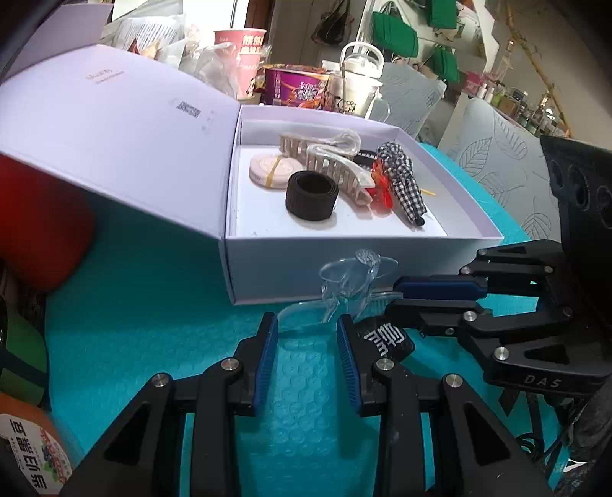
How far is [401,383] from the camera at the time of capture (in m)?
0.066

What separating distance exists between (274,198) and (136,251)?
0.127 m

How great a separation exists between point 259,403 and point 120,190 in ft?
0.303

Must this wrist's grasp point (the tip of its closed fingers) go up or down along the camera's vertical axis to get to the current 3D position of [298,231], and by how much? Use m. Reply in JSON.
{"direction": "up", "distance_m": 0.057}

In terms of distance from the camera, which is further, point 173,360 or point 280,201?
point 280,201

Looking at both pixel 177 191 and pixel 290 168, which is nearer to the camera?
pixel 177 191

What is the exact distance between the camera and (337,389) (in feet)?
0.379

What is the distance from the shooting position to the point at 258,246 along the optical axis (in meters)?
0.103

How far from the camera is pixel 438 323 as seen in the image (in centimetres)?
9.9

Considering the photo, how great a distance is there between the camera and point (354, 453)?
9.1cm

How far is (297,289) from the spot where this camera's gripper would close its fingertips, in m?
0.019

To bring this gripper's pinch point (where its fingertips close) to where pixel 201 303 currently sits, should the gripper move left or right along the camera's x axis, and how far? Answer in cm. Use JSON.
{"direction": "left", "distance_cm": 6.4}

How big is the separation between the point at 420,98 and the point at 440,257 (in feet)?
2.209

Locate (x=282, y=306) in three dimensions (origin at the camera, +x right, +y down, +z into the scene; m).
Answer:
(-0.014, 0.029, 0.143)

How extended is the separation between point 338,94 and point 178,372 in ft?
1.360

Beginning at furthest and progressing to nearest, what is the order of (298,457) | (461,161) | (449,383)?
(461,161) → (298,457) → (449,383)

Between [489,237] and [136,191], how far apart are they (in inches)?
8.84

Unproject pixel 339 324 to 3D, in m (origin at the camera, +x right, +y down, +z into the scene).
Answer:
(0.017, 0.032, 0.113)

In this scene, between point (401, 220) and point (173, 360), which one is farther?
point (401, 220)

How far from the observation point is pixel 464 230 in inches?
7.82

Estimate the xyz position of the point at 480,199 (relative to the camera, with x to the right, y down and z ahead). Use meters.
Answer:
(0.304, -0.103, 0.315)

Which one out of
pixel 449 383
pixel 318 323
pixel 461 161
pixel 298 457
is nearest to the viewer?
pixel 449 383

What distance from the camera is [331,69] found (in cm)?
44.0

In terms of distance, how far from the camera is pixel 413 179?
0.674 ft

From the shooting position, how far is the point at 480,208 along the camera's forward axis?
0.571ft

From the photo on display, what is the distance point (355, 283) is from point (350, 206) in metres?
0.118

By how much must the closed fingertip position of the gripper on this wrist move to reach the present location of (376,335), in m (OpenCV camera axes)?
(0.047, 0.015, 0.011)
